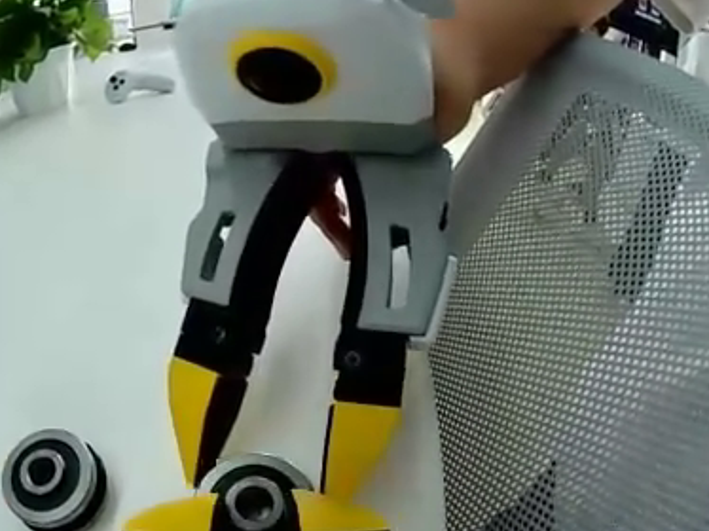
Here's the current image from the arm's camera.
* **camera-nearest of the point at (359, 200) and the point at (281, 429):** the point at (359, 200)
* **range to the wheel at (249, 501):** 12 centimetres
* **distance camera to the point at (196, 35):** 9 centimetres
* **the point at (461, 44) depth (from camera):** 18 centimetres
* **est. distance the wheel at (249, 501) to the point at (461, 44):** 22 centimetres
